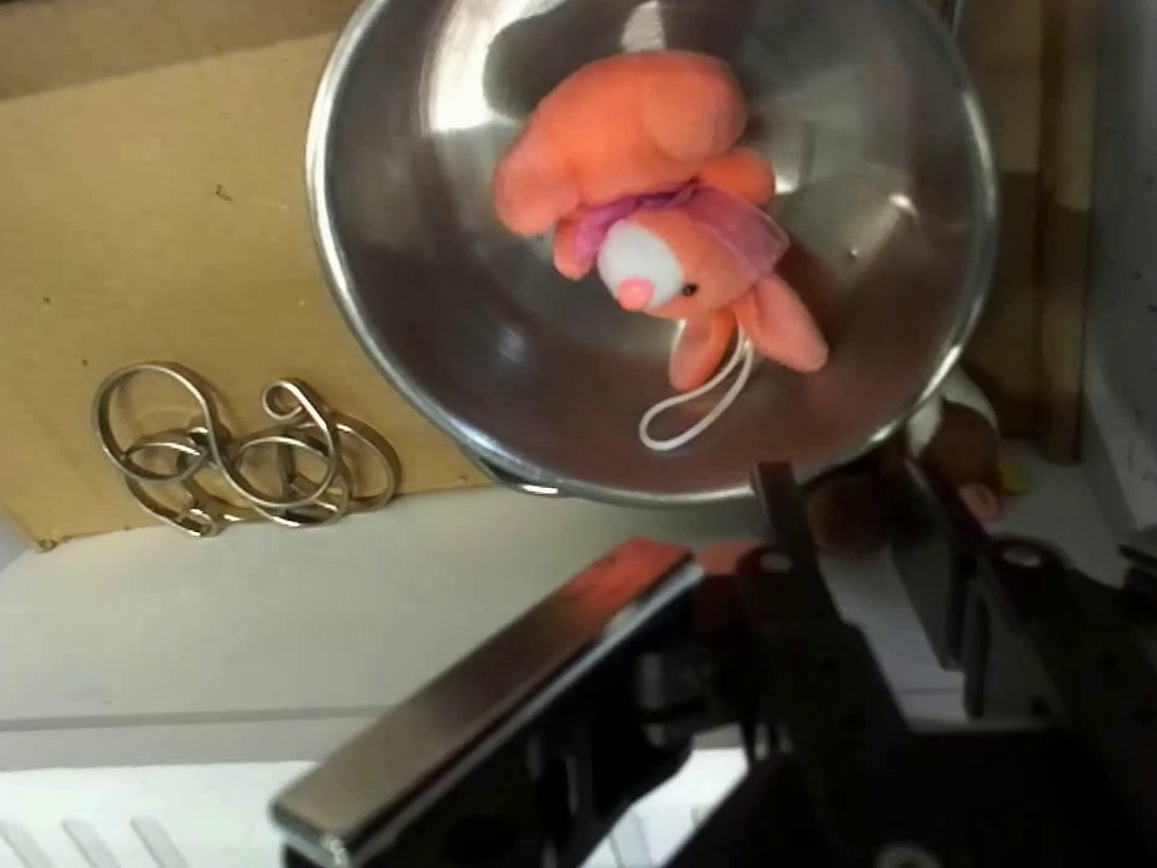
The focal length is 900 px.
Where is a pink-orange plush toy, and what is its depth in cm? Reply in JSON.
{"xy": [630, 177], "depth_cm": 17.5}
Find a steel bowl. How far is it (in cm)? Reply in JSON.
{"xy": [505, 345], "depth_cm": 20.7}
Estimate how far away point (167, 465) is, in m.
0.273
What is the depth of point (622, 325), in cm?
21.3
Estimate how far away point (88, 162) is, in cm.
22.3
